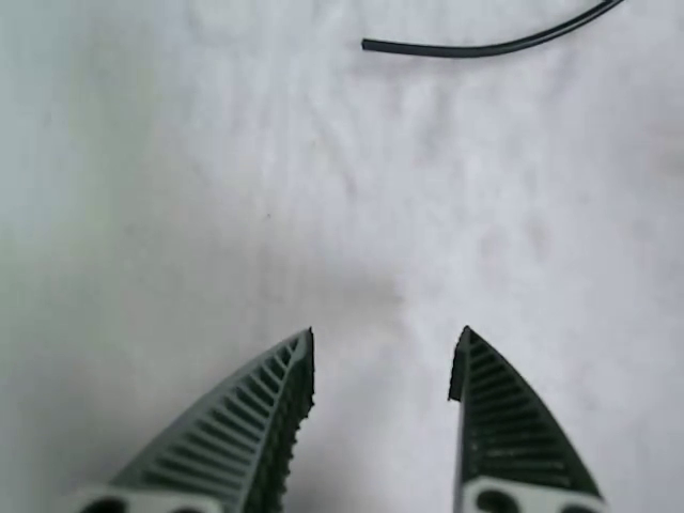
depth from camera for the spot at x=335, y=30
13.5 centimeters

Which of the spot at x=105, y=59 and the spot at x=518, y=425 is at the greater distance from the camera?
the spot at x=105, y=59

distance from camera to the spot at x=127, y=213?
14.6 centimeters

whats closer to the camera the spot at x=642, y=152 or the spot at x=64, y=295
the spot at x=642, y=152

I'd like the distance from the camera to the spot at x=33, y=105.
14.7 centimeters

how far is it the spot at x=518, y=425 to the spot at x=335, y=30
10.9 centimeters

